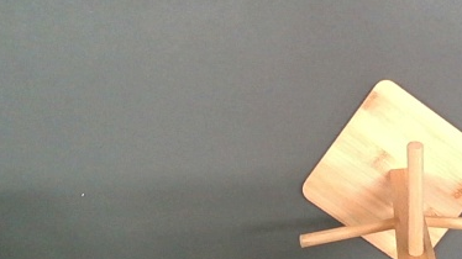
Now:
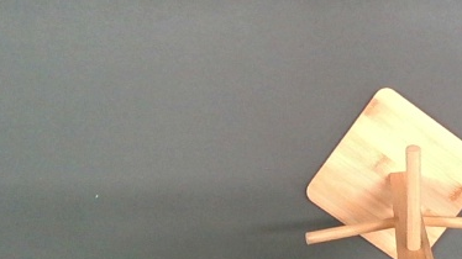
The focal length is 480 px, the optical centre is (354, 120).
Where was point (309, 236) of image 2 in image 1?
[304, 238]
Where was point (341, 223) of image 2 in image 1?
[339, 224]
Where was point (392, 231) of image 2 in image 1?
[392, 232]
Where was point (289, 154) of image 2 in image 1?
[284, 150]
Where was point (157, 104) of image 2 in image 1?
[145, 97]
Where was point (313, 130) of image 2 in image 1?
[309, 124]
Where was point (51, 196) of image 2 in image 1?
[35, 195]
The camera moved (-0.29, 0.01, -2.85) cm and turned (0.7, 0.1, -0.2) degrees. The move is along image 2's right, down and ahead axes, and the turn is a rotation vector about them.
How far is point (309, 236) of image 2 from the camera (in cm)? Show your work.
Match in image 1: (304, 238)
Lens distortion: small
Corrected for the turn = (304, 238) rotated by (-0.7, -0.1, 0.2) degrees = (303, 244)
Parallax in y = 244 − 236 = 8 px, too small to triangulate
Depth by eye ≈ 40.7 cm
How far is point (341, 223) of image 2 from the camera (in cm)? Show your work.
Match in image 1: (339, 224)
Lens distortion: small
Corrected for the turn = (339, 224) rotated by (-0.7, -0.1, 0.2) degrees = (338, 230)
Parallax in y = 230 − 223 = 7 px, too small to triangulate
Depth by eye ≈ 57.7 cm
